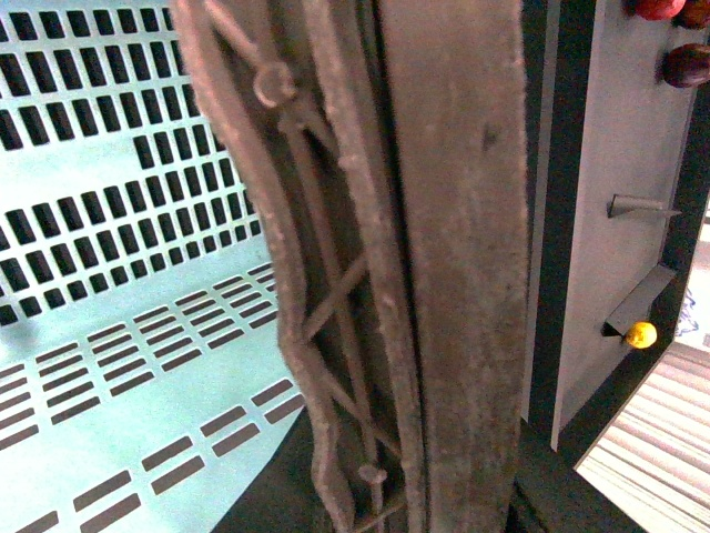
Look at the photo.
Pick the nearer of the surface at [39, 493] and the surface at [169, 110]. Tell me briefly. The surface at [39, 493] is closest.
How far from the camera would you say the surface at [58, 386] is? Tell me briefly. Depth: 25.2 centimeters.
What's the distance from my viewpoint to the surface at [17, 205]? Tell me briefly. The depth is 25.4 centimeters.
